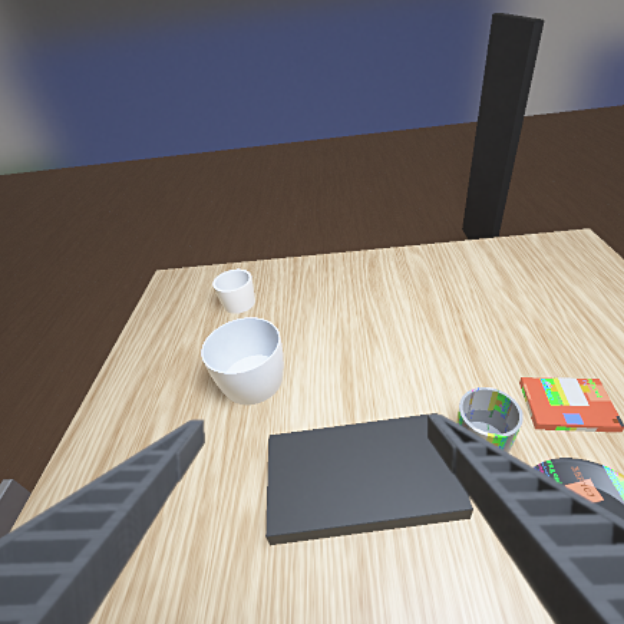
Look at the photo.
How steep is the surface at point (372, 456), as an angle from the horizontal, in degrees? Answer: 0°
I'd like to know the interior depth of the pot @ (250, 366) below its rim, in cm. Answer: 7.0 cm
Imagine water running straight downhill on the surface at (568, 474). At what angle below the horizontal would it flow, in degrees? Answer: 20°
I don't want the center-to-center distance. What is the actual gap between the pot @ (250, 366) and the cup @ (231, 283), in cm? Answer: 11.3 cm
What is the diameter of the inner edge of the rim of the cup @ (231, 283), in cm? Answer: 6.2 cm
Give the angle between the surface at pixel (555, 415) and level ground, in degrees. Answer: 0°
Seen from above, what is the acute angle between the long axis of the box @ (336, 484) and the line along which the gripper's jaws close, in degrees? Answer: 3°
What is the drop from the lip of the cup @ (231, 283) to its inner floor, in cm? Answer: 5.0 cm
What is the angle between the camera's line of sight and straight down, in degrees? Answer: 51°
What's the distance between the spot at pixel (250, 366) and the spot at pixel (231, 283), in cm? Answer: 20.9 cm
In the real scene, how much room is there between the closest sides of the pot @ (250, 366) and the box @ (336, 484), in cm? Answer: 6.7 cm
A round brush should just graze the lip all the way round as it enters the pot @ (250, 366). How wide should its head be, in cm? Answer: 10.5 cm
